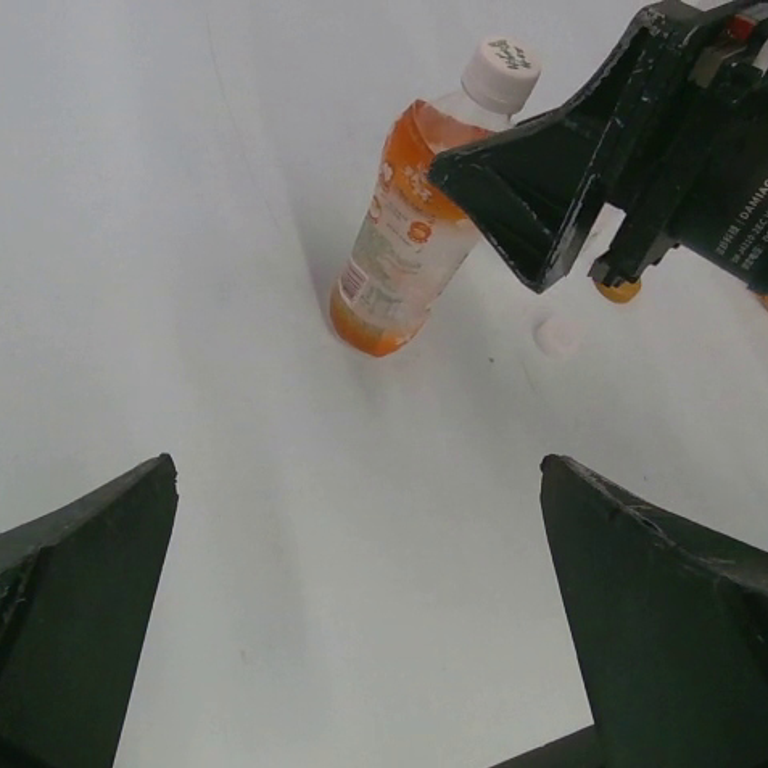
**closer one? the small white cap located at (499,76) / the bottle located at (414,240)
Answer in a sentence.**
Comparing how far the small white cap located at (499,76) and the bottle located at (414,240) are from the camera, the nearer is the small white cap.

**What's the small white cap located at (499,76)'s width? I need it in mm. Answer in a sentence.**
The real-world width of the small white cap located at (499,76) is close to 28 mm.

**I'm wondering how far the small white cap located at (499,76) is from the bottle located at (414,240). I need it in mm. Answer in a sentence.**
Taking depth into account, the bottle located at (414,240) and the small white cap located at (499,76) are 92 mm apart.

